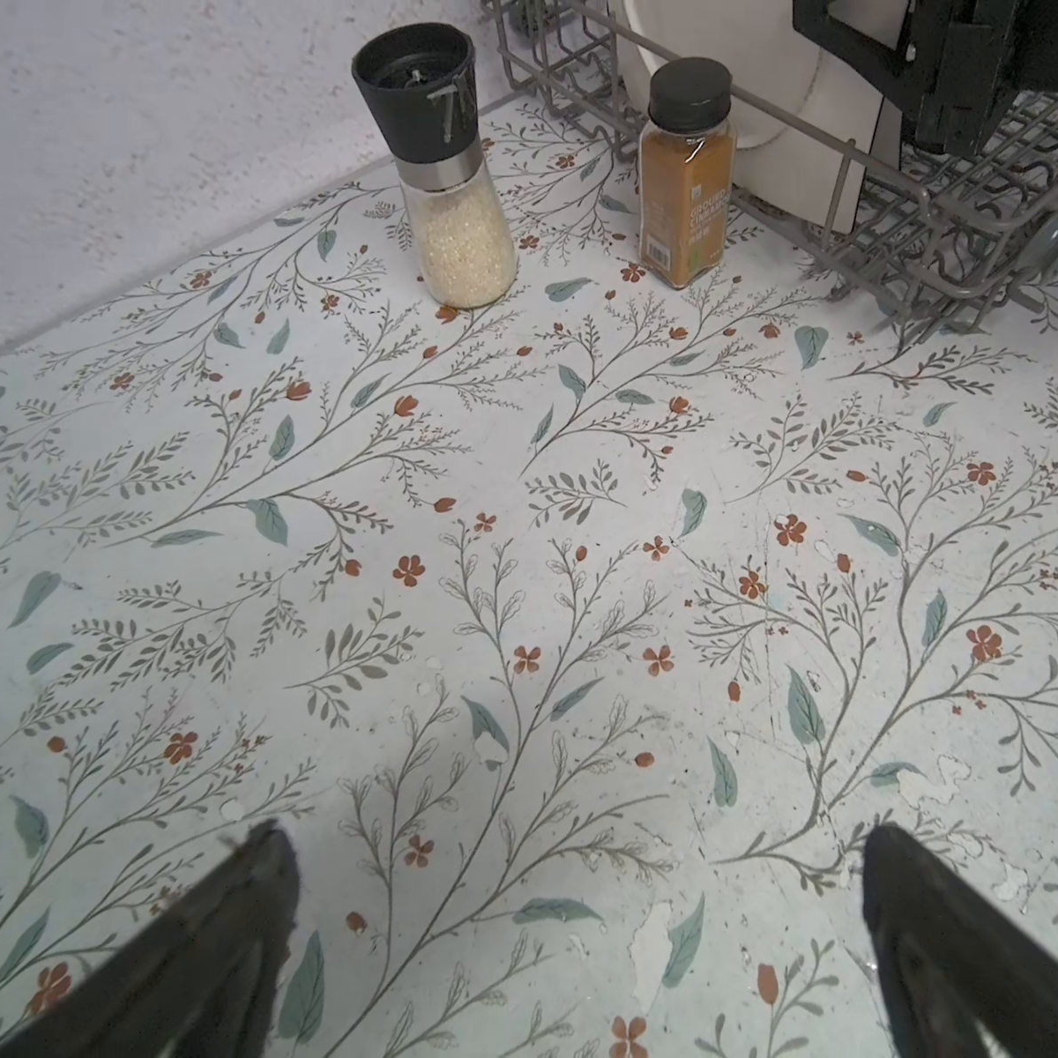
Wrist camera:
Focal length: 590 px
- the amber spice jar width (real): 0.05 m
